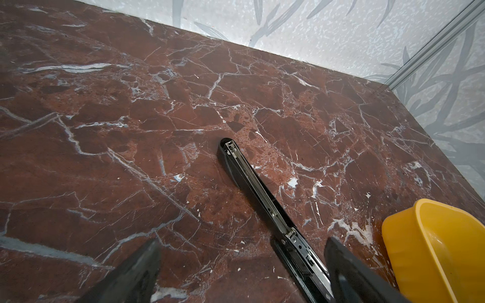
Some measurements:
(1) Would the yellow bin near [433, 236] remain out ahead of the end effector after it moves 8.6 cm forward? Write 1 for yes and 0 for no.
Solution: 1
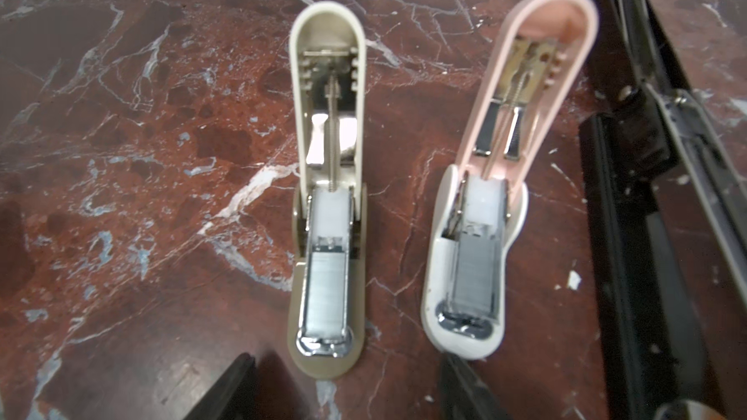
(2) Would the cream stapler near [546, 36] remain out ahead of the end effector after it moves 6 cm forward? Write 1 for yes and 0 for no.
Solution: 0
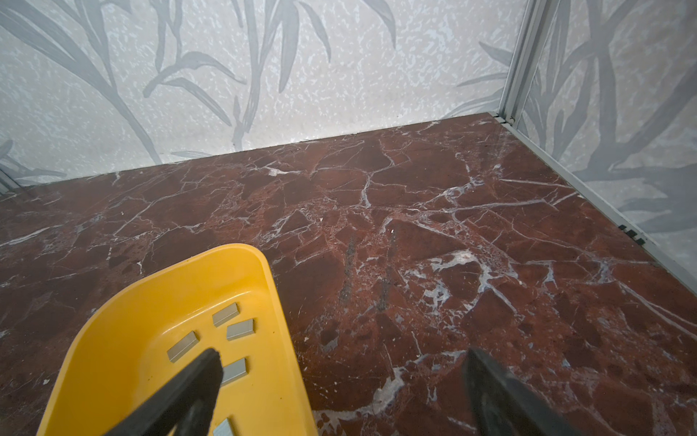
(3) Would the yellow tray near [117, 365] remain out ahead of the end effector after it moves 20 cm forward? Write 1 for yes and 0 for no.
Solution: 0
